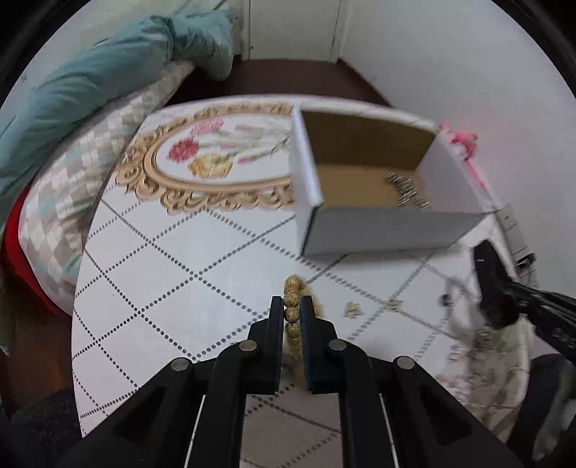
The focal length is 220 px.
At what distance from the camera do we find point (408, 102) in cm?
91.2

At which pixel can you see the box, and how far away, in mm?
[378,223], 144 mm

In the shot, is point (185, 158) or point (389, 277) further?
point (185, 158)

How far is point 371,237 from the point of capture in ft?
0.534

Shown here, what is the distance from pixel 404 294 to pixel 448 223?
0.073m

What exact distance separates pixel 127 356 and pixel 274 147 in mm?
267

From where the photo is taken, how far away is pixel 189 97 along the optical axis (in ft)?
3.559

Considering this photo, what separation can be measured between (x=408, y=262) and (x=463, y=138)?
0.778m

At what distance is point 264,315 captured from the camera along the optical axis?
0.162 meters

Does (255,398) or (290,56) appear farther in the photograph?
(290,56)

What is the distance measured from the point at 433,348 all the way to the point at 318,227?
155 millimetres

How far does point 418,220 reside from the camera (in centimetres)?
14.3

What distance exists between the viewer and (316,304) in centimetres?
16.8

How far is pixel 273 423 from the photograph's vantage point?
0.401 feet

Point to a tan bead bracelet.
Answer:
(292,313)

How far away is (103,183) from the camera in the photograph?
9.31 inches

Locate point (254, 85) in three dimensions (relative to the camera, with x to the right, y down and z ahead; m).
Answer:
(-0.229, -1.053, 1.185)

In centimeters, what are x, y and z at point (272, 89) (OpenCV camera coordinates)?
(-10.8, -98.1, 115.9)

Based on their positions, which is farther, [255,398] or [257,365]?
[255,398]
